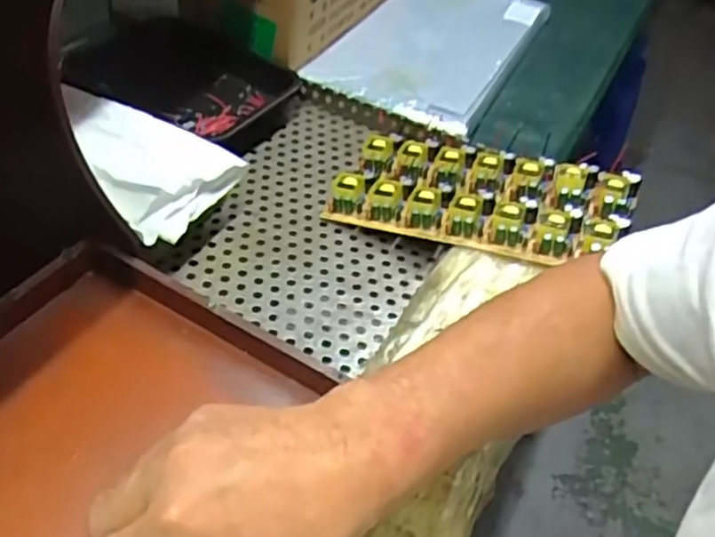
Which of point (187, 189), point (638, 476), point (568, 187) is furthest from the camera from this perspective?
point (638, 476)

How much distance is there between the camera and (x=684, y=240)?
369 millimetres

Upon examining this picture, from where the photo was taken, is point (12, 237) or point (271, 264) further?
point (271, 264)

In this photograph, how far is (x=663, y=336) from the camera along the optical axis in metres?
0.361

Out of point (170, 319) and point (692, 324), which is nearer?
point (692, 324)

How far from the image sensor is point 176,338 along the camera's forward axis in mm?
510

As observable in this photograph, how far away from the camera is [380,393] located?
333mm

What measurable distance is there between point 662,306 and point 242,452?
0.226m

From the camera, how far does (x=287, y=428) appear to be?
1.034ft

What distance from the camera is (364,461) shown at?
1.011ft

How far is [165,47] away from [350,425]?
716 mm

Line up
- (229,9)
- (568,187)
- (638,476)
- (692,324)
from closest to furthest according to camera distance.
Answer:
(692,324)
(568,187)
(229,9)
(638,476)

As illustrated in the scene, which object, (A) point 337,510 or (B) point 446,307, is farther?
(B) point 446,307

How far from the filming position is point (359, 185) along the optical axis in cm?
67.7

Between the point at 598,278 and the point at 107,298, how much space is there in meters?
0.364

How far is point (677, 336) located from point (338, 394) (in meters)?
0.177

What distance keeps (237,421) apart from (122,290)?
0.855 feet

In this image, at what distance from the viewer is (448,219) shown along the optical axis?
0.630 meters

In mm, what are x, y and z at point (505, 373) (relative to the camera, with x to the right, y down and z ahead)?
(80, 57, 368)

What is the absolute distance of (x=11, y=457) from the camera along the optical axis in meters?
0.431

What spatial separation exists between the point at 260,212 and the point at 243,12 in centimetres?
36.8

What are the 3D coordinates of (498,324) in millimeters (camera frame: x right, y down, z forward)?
(79, 31, 381)

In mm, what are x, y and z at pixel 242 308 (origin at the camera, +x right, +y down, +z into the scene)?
(-94, 32, 559)
